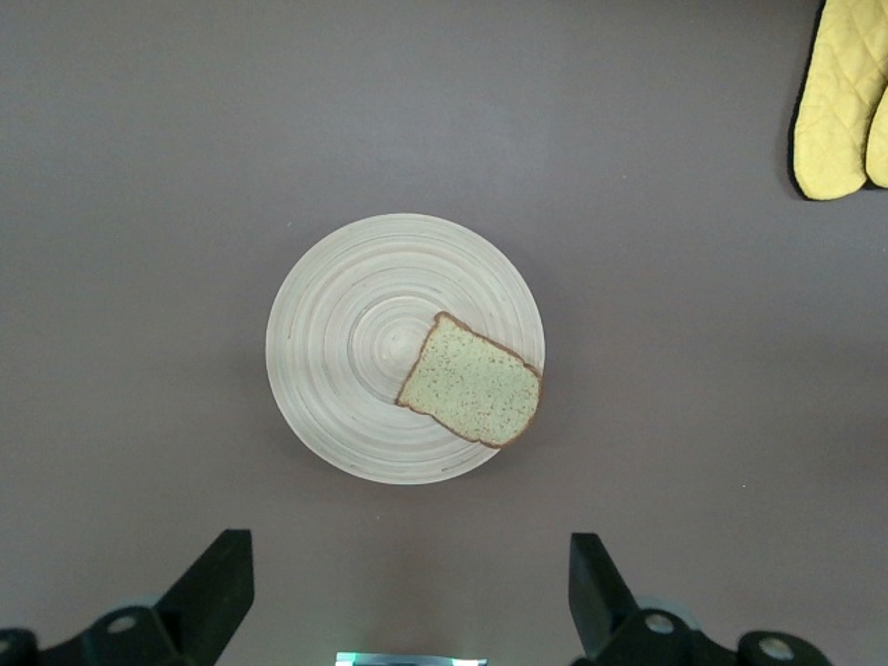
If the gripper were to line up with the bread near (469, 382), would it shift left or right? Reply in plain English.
For alignment with the bread near (469, 382), the direction of travel is right.
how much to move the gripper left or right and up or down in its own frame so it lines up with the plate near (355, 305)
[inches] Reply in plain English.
Aligning the claw with the plate near (355, 305) in the tool frame takes 3.6 inches to the left and 2.4 inches up.
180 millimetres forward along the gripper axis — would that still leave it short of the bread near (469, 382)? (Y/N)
Y
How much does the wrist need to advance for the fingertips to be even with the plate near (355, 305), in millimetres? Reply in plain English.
For the fingertips to be even with the plate near (355, 305), the arm must advance 436 millimetres.
